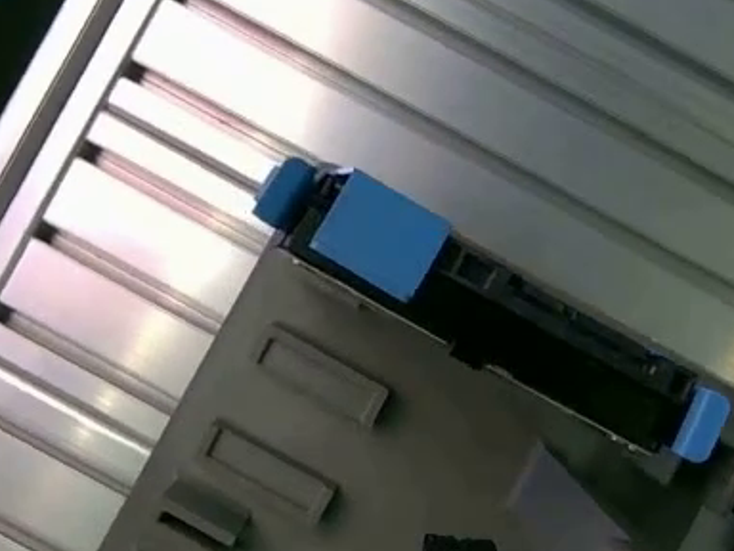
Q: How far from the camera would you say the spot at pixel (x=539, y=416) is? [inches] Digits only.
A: 12.5
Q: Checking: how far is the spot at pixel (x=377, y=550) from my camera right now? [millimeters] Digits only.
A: 320
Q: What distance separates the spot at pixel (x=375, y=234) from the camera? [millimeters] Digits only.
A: 170
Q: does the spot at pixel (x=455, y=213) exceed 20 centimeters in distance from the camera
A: Yes.
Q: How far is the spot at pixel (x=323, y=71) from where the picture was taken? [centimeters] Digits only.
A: 33.0
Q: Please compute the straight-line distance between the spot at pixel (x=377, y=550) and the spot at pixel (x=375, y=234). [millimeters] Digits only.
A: 195
